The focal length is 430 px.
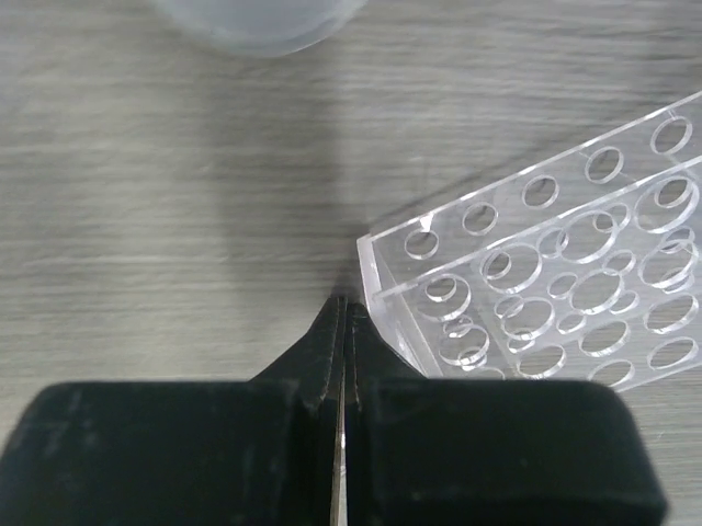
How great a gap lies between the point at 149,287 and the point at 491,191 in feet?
0.372

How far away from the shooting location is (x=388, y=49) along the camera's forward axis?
0.107m

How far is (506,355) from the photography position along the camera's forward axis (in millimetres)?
172

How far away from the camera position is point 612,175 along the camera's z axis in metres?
0.132

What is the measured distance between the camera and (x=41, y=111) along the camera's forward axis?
10.8cm

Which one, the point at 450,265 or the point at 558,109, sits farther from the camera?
the point at 450,265

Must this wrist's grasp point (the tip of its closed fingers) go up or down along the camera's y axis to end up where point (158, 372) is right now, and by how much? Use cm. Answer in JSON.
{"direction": "down", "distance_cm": 2.3}

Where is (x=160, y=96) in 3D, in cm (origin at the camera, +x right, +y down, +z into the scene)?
(-4.9, -4.2, 10.8)

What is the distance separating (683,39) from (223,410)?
0.142 metres

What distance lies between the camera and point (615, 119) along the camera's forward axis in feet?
0.399

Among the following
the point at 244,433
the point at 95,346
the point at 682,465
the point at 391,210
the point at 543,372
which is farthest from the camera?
the point at 682,465

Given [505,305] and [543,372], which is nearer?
[505,305]

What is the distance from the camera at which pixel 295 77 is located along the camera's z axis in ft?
0.356

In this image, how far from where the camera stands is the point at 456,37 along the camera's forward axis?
106 millimetres

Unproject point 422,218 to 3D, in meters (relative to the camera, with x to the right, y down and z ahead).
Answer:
(0.022, -0.014, 0.134)

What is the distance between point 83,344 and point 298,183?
99 millimetres

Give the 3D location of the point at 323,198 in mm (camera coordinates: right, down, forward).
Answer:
(-9, -19, 128)

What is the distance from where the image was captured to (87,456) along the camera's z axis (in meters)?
0.031

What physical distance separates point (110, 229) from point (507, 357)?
0.150m

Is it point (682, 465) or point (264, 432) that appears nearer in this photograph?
point (264, 432)

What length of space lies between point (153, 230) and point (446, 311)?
102 mm

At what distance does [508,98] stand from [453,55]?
20mm

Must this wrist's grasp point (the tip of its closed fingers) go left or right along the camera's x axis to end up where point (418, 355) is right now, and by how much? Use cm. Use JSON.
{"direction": "right", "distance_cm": 2.9}

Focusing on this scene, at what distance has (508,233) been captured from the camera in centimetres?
14.0

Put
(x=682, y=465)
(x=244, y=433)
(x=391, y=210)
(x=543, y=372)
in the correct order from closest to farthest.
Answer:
(x=244, y=433)
(x=391, y=210)
(x=543, y=372)
(x=682, y=465)

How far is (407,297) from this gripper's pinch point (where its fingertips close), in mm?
23

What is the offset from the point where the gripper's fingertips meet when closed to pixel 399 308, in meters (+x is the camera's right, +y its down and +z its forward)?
(0.020, -0.002, 0.004)
